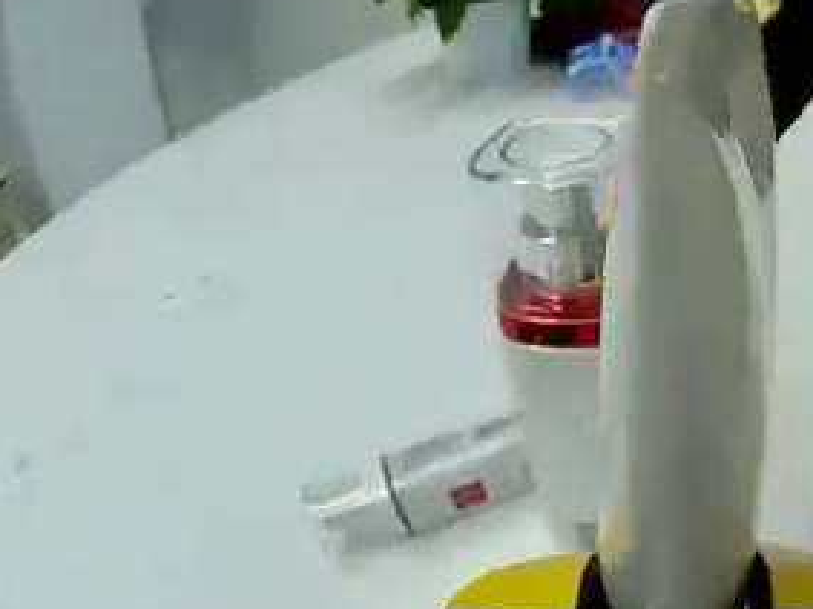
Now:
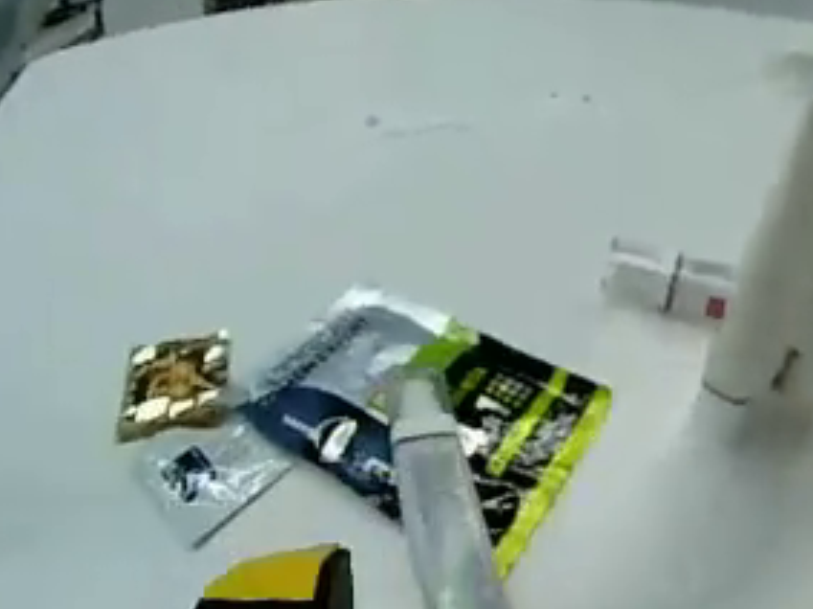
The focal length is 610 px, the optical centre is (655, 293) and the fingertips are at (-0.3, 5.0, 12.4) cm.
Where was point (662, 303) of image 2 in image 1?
[402, 529]
